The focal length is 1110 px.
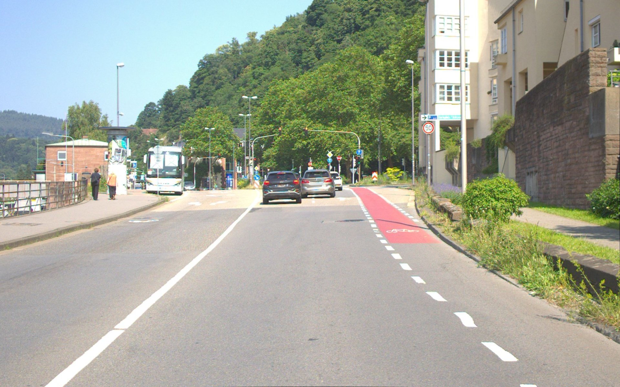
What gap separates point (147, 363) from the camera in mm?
8836

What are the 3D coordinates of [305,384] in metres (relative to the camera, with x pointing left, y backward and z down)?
(0.01, -8.06, 1.42)

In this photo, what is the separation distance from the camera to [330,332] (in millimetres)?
10555

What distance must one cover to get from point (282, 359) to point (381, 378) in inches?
40.4

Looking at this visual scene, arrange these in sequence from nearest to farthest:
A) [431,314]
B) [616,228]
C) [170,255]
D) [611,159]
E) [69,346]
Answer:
1. [69,346]
2. [431,314]
3. [170,255]
4. [616,228]
5. [611,159]

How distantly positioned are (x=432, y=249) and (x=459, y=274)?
15.5 ft

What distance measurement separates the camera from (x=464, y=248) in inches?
839

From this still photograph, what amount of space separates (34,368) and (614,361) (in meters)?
4.80

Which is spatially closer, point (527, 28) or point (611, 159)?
point (611, 159)

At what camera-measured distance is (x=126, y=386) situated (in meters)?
7.94

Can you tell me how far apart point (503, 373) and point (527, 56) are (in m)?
48.5

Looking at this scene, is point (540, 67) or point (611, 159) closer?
point (611, 159)

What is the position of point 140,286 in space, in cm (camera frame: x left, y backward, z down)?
(224, -1486, 129)

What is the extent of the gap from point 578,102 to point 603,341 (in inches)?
862

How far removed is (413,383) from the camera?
8129 mm

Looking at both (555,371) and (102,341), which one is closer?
(555,371)

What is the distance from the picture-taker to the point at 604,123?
28478 mm

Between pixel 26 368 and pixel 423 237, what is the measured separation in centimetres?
1701

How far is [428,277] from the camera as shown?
639 inches

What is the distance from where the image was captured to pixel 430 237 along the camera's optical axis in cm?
2484

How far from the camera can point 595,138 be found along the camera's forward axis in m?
29.4

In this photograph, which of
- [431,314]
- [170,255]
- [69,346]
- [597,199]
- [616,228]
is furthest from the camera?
[597,199]

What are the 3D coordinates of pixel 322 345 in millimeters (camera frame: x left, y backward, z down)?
(-130, -9830, 1377)
